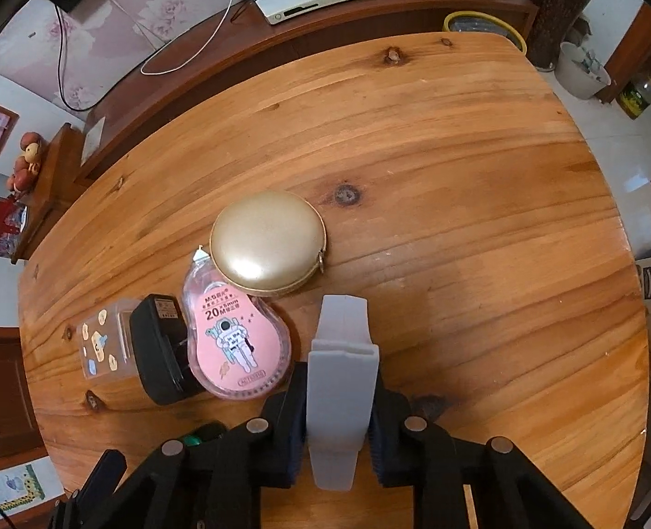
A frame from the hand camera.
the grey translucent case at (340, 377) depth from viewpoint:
7.4 cm
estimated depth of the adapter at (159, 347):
12.4 cm
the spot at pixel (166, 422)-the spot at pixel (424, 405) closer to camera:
the spot at pixel (424, 405)
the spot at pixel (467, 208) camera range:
12.8 cm
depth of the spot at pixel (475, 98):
13.7 cm
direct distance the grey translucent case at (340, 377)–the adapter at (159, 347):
10.3 cm
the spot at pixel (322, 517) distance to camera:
11.4 cm
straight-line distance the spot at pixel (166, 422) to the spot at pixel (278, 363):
10.6 cm
